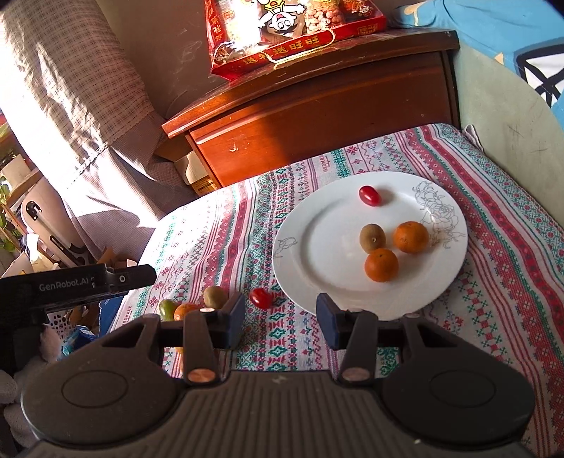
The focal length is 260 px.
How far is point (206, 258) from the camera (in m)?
0.349
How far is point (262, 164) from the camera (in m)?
0.439
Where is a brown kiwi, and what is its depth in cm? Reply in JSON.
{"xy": [372, 238], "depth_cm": 23.2}
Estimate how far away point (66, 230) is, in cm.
64.6
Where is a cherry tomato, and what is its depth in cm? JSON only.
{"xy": [369, 195], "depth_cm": 28.2}
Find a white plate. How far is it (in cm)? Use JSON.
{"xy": [317, 247], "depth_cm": 28.1}
